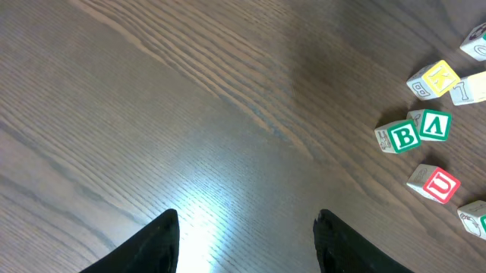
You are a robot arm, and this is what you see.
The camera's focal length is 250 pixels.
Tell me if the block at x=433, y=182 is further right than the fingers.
Yes

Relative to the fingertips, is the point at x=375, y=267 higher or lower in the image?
The point at x=375, y=267 is lower in the image.

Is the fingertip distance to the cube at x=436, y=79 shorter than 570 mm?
Yes

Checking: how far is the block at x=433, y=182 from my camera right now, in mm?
265 mm, roughly.

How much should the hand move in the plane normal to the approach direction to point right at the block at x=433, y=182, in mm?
Move 205 mm right and 89 mm down.

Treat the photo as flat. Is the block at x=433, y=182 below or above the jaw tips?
The block at x=433, y=182 appears above the jaw tips in the photo.

